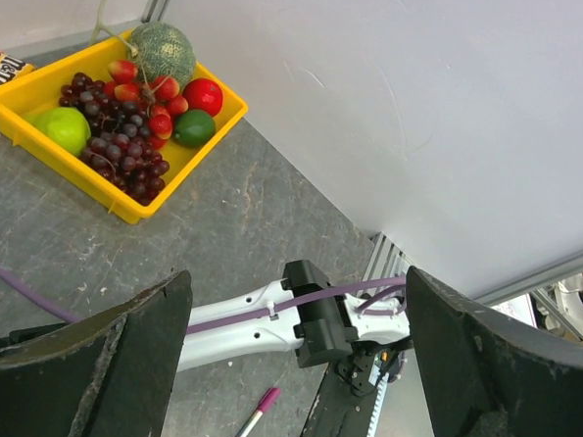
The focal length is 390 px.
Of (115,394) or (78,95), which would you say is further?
(78,95)

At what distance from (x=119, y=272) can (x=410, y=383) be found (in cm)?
58.2

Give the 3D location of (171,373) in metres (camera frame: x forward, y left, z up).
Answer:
(0.124, 0.039, -0.050)

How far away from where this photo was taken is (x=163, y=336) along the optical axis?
0.382ft

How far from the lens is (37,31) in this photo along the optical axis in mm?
649

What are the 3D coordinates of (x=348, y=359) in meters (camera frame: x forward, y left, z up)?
(0.679, -0.102, -0.251)

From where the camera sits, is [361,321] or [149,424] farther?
[361,321]

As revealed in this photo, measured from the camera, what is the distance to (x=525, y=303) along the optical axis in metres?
1.20

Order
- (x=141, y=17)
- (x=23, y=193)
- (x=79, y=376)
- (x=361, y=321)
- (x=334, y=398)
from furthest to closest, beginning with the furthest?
1. (x=141, y=17)
2. (x=334, y=398)
3. (x=23, y=193)
4. (x=361, y=321)
5. (x=79, y=376)

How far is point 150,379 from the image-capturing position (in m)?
0.11

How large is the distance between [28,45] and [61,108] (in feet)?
0.68

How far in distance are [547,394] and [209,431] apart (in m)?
0.52

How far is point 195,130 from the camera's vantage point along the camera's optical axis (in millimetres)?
685

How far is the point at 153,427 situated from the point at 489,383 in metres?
0.09

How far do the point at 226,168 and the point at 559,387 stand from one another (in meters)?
0.73

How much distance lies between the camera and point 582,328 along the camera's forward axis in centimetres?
133.9

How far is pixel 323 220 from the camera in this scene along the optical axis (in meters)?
0.85

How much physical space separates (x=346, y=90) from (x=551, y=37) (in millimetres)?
362

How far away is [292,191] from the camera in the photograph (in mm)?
842

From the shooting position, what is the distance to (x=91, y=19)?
72.9 cm

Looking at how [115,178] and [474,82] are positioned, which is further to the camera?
[474,82]

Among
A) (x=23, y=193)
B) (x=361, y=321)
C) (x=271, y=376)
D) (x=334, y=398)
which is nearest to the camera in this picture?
(x=361, y=321)

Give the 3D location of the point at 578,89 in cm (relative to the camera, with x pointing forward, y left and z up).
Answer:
(64.2, -49.3, 22.1)
